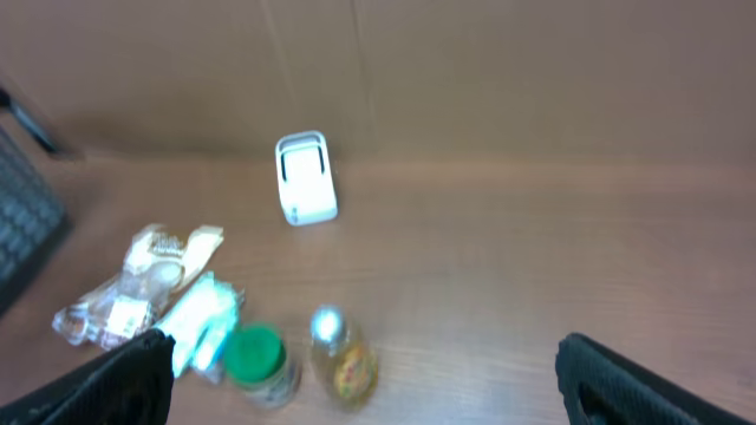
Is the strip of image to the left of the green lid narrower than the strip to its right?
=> Yes.
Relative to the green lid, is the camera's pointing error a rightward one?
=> Yes.
